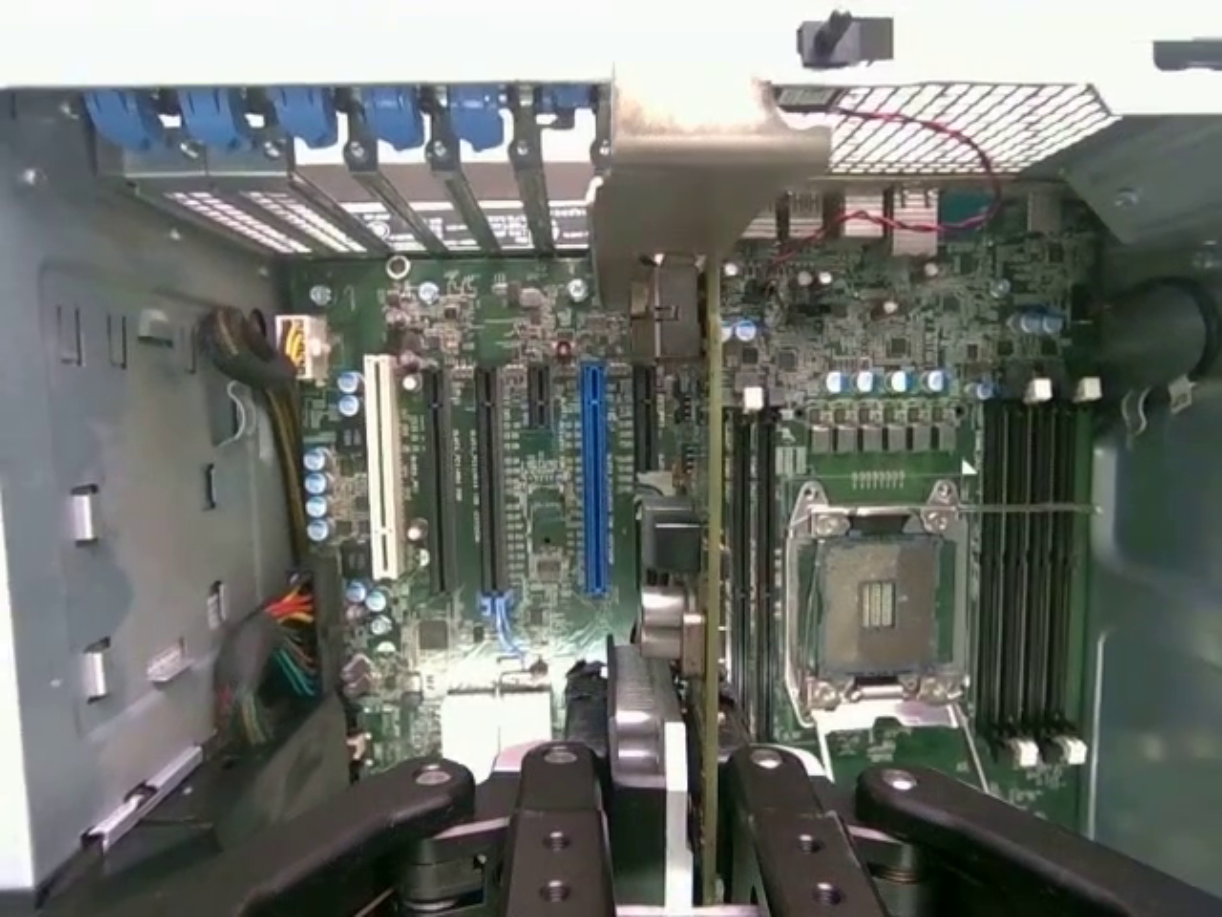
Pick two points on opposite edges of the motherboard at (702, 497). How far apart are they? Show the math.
Actual span ≈ 31.6 cm
Edges: (305, 482), (1084, 512)
Span in pixels = √((1084 - 305)² + (512 - 482)²) = 780 px
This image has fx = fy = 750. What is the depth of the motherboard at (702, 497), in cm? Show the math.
Depth = focal length · actual span / span in pixels = 750 · 31.6 / 780 = 30.4 cm
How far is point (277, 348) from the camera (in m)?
0.262
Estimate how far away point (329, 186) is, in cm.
20.2
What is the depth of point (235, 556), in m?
0.256
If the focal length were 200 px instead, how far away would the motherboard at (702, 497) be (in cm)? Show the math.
Depth = focal length · actual span / span in pixels = 200 · 31.6 / 780 = 8.1 cm
